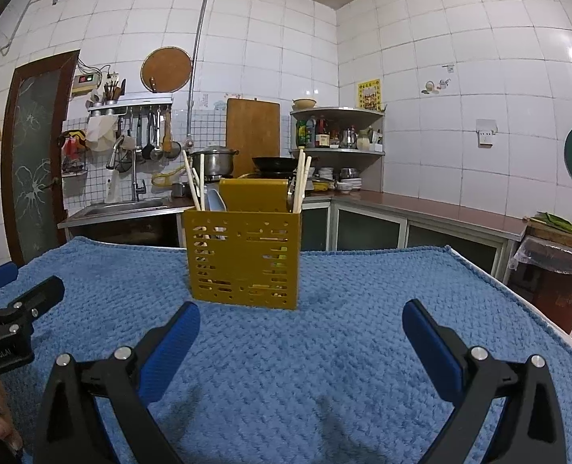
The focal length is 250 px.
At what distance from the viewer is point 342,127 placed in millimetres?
1849

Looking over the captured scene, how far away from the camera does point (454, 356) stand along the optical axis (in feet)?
0.191

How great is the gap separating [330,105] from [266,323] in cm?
221.1

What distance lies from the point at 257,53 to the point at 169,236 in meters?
1.537

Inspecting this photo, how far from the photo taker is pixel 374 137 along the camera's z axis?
5.580 ft

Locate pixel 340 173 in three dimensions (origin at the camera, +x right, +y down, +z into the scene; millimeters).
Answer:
(447, -487, 1979)

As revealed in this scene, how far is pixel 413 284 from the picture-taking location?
1.224 feet

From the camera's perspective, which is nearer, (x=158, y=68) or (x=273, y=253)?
(x=273, y=253)

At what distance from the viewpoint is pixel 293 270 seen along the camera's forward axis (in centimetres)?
30.7

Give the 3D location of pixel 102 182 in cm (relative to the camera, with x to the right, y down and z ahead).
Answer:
(-121.0, -31.8, 126.7)

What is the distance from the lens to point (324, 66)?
1.906 meters

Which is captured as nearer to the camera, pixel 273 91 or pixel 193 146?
pixel 193 146

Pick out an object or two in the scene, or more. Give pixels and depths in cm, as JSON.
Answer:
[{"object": "blue towel", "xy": [339, 326], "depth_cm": 28.0}, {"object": "yellow perforated utensil holder", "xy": [242, 260], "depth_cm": 31.0}, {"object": "light spoon", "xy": [215, 201], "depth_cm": 36.3}]

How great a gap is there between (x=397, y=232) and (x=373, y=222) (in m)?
0.168

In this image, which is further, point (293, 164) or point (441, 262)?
point (293, 164)

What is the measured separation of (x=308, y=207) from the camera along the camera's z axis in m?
1.438

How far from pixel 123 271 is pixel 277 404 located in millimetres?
386

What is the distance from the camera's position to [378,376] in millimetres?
195
